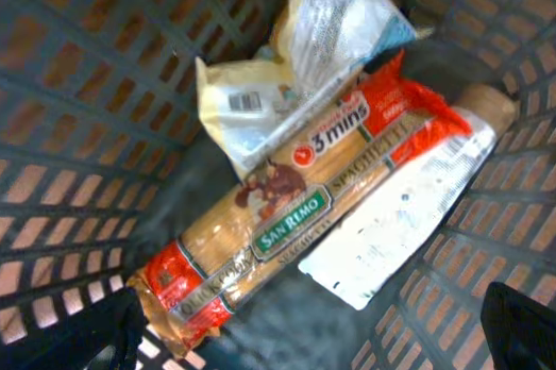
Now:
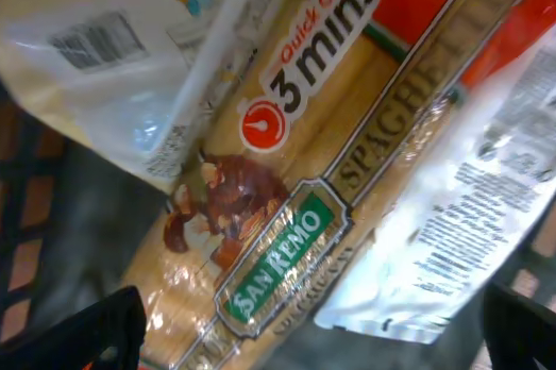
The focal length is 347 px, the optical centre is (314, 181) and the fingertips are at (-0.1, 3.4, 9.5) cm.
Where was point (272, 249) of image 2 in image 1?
[290, 215]
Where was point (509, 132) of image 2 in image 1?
[416, 189]
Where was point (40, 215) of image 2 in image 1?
[165, 174]
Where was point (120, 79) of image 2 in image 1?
[247, 118]
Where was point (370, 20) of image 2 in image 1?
[361, 123]
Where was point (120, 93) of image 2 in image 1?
[244, 123]
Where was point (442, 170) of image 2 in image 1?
[382, 199]
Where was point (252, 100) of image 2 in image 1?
[301, 142]
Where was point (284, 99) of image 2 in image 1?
[316, 146]
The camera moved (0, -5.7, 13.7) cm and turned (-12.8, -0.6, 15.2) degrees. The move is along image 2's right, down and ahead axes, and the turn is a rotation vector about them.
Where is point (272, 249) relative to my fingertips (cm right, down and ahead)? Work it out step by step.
In image 1: (290, 215)
Lens distortion: small
Corrected for the turn = (290, 215) rotated by (12.8, 0.6, -15.2) degrees = (293, 143)
Disparity in y = 143 - 249 = -106 px
Pixels from centre = 143 - 181 = -38 px
Depth = (focal length × move down - pixels from centre × move ahead) / disparity = (347 × (-5.7) - (-38) × 13.7) / (-106) = (-1977.9 - (-520.6)) / (-106) = -1457.3 / (-106) = 13.7 cm
Right of the camera = (x - centre x) × depth / focal length = (272 - 314) × 13.7 / 347 = -1.7 cm
Down from the camera = (y - centre y) × depth / focal length = (249 - 181) × 13.7 / 347 = 2.7 cm
From the fingertips = (right, down, depth) - fingertips = (-1.7, 2.7, 13.7) - (-0.1, 3.4, 9.5) = (-1.6, -0.7, 4.2) cm
Is that point where the fingertips would close? no
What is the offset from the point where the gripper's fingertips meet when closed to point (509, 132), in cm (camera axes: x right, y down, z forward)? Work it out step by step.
In image 1: (416, 189)
Lens distortion: small
Corrected for the turn = (416, 189) rotated by (12.8, 0.6, -15.2) degrees = (411, 83)
Disparity in x = 411 - 509 = -98 px
Pixels from centre = 411 - 314 = 97 px
Depth = (focal length × move right - pixels from centre × move ahead) / disparity = (347 × 0 - 97 × 13.7) / (-98) = (0 - 1328.9) / (-98) = -1328.9 / (-98) = 13.6 cm
Right of the camera = (x - centre x) × depth / focal length = (509 - 314) × 13.6 / 347 = 7.6 cm
Down from the camera = (y - centre y) × depth / focal length = (132 - 181) × 13.6 / 347 = -1.9 cm
From the fingertips = (right, down, depth) - fingertips = (7.6, -1.9, 13.6) - (-0.1, 3.4, 9.5) = (7.7, -5.3, 4.1) cm
Is that point where the fingertips would close? no
